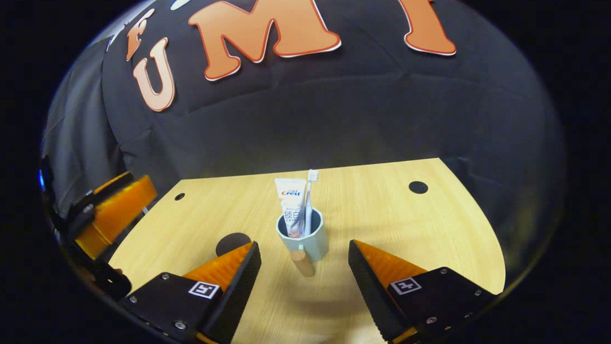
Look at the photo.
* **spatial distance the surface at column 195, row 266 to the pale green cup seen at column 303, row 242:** 273 mm
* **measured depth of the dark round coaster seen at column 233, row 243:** 347 mm
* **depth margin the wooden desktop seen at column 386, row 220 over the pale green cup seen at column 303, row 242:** 84 mm
